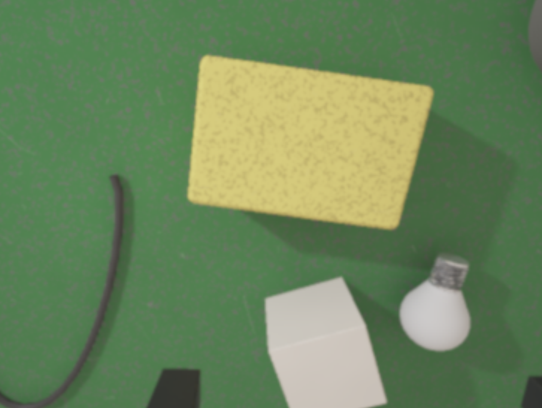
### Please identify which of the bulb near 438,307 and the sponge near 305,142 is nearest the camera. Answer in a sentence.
Comparing the bulb near 438,307 with the sponge near 305,142, the nearer to the camera is the sponge.

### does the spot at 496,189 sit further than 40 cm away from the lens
Nope.

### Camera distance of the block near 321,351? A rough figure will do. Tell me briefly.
The scene depth at the block near 321,351 is 19 cm.

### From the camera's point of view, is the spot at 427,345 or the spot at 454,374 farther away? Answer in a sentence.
Ranking the spot at 454,374 and the spot at 427,345 by depth, the farther comes out as the spot at 454,374.

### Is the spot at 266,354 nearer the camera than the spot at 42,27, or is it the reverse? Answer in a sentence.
The nearer to the camera, of the spot at 266,354 and the spot at 42,27, is the spot at 42,27.

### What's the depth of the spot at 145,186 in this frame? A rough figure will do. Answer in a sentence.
Seen from the camera, the spot at 145,186 lies at a depth of 21 cm.

